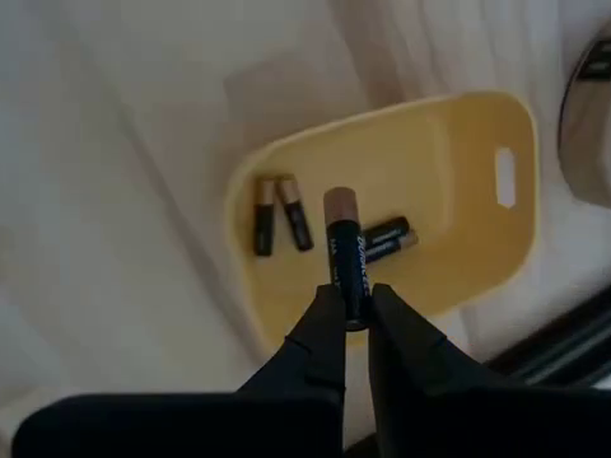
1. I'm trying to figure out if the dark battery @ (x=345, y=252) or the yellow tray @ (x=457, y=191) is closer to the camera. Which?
dark battery
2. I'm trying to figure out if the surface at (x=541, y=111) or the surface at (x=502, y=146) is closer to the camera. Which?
surface at (x=502, y=146)
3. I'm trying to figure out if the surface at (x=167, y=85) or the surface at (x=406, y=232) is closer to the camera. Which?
surface at (x=167, y=85)
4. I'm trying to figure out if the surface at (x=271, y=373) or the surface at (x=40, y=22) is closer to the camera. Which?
surface at (x=271, y=373)
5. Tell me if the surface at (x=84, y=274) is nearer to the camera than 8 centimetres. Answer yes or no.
no
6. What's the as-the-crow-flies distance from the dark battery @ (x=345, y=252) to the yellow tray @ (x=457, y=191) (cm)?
16.6
